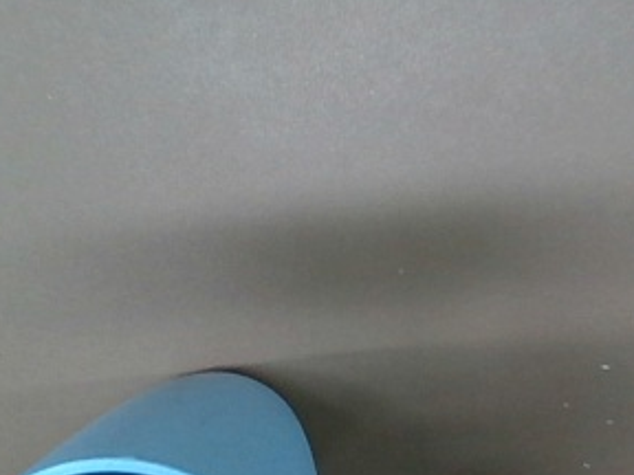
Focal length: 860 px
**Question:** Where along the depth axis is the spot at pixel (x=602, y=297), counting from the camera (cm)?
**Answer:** 25.4 cm

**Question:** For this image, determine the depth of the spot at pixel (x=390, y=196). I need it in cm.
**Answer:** 25.4 cm

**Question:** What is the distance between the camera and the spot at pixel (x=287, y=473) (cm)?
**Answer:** 20.3 cm

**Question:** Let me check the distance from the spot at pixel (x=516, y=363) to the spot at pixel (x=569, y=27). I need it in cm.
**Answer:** 10.2 cm

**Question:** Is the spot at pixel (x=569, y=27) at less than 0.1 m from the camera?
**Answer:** No

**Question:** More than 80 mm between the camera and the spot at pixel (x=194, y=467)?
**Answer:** Yes

